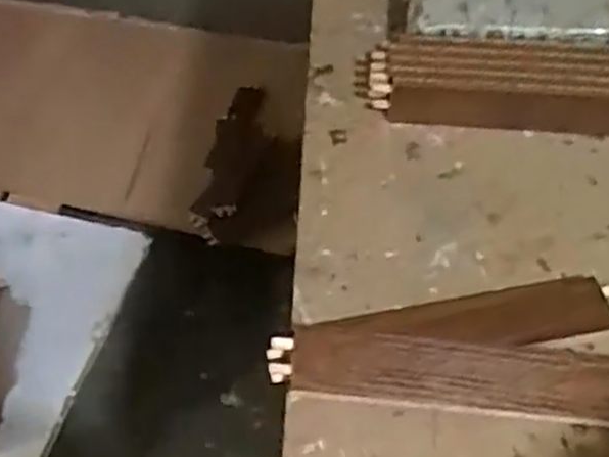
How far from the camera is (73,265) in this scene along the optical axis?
59.03 inches

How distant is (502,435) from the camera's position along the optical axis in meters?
0.583

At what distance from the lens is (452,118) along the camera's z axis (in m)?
0.756

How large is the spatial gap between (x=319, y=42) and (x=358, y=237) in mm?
278

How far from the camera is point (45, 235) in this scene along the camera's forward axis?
5.036 feet

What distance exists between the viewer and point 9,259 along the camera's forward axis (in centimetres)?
154.5

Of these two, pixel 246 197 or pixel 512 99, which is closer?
pixel 512 99

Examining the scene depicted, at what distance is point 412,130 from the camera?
76.1 cm

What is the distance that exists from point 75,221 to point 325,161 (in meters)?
0.942

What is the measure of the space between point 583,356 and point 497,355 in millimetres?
68

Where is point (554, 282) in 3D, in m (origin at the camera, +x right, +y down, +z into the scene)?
(0.202, 0.044, 0.668)

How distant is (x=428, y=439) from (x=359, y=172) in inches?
10.21

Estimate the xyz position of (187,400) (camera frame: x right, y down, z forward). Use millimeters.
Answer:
(-216, 317, 1478)

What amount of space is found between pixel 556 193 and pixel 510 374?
0.199 metres

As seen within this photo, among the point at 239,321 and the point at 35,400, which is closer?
the point at 35,400

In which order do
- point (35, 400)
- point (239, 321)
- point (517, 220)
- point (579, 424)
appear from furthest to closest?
point (239, 321) → point (35, 400) → point (517, 220) → point (579, 424)

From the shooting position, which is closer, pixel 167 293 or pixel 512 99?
pixel 512 99

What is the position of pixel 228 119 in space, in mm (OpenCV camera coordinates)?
(-155, -222, 1629)

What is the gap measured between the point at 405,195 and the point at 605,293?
0.182m

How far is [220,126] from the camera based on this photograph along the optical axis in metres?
1.605

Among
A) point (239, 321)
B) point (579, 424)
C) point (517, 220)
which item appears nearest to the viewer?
point (579, 424)

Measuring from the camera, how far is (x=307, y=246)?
0.679m

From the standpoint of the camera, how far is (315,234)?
68.9 centimetres
